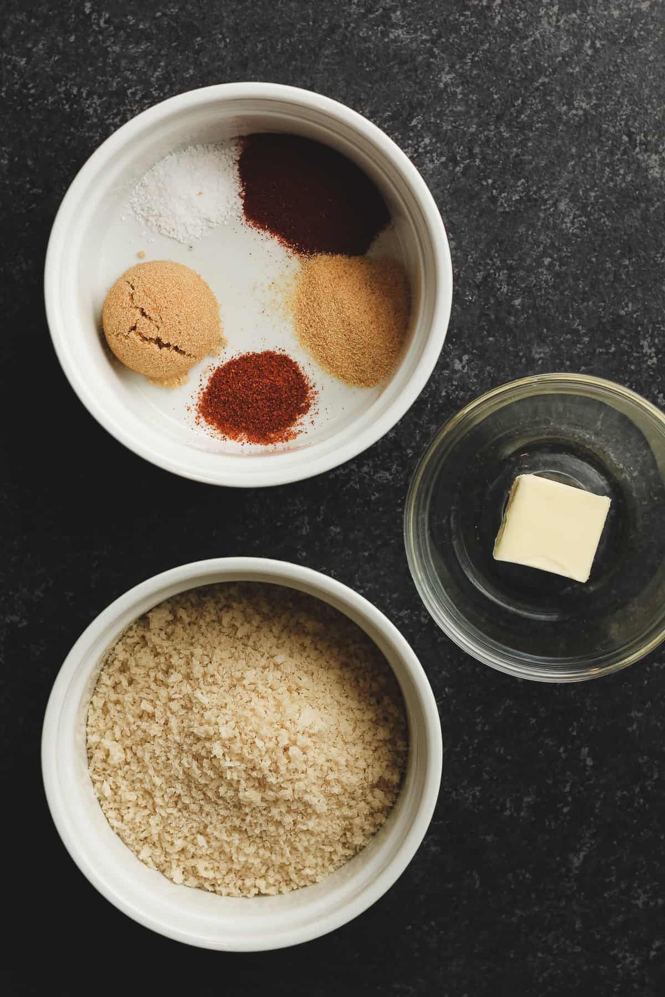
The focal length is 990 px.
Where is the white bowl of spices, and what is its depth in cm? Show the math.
Pixel: (263, 274)
Edges: (51, 322), (446, 247)
Size in the image = sqrt((446 - 51)^2 + (322 - 247)^2) = 402 px
Actual size: about 13.2 cm
Depth = focal length * actual size / size in the image = 990 * 13.2 / 402 = 32.5 cm
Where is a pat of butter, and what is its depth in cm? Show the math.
Pixel: (551, 527)
Edges: (504, 518), (599, 536)
Size in the image = sqrt((599 - 504)^2 + (536 - 518)^2) = 97 px
Actual size: about 3.0 cm
Depth = focal length * actual size / size in the image = 990 * 3.0 / 97 = 30.6 cm
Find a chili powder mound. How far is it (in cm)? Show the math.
Pixel: (308, 195)
Edges: (240, 155), (376, 234)
Size in the image = sqrt((376 - 240)^2 + (234 - 155)^2) = 157 px
Actual size: about 5.1 cm
Depth = focal length * actual size / size in the image = 990 * 5.1 / 157 = 32.2 cm
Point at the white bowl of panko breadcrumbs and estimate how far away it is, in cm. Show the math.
Pixel: (243, 755)
Edges: (45, 734), (440, 776)
Size in the image = sqrt((440 - 45)^2 + (776 - 734)^2) = 397 px
Actual size: about 12.6 cm
Depth = focal length * actual size / size in the image = 990 * 12.6 / 397 = 31.4 cm
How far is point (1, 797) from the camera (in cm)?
34.5
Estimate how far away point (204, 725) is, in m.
0.304
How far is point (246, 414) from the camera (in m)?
0.330
